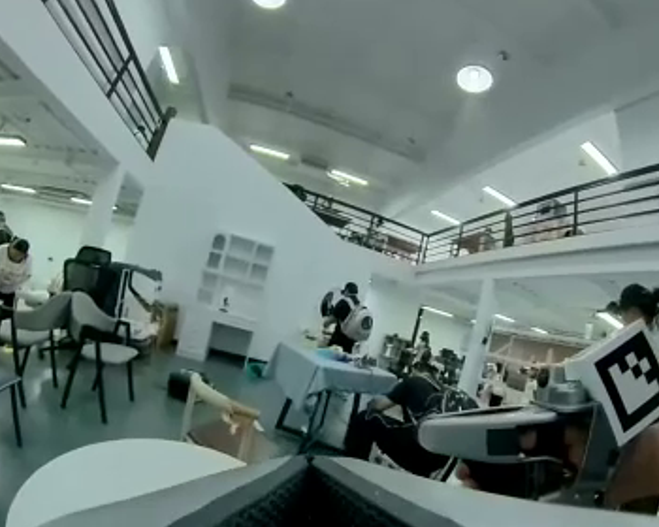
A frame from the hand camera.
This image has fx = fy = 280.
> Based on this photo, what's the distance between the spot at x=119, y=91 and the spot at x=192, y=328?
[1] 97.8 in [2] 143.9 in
2
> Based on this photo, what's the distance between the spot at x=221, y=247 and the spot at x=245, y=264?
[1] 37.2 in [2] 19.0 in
2
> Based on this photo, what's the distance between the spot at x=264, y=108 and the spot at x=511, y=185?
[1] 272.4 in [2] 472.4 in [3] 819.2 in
1
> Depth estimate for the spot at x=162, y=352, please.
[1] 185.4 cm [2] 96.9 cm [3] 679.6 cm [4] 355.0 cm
4
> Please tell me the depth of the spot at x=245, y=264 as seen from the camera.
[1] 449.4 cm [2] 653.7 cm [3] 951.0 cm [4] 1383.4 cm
1
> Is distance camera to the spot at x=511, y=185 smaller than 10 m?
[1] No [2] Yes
2
